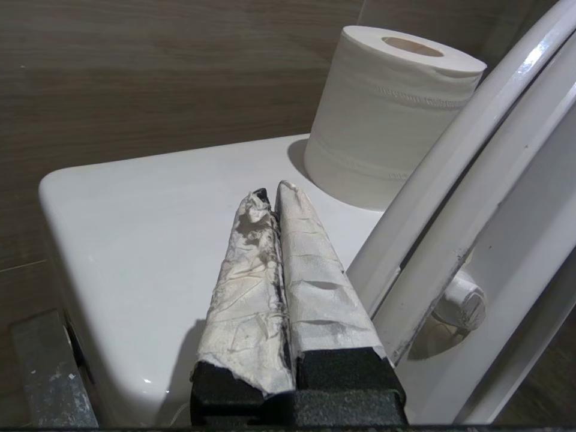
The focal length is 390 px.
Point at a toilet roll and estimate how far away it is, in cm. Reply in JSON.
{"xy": [401, 83], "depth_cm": 24.0}
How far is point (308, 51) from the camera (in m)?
0.45
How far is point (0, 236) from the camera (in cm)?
36.1
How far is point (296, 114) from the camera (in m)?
0.49
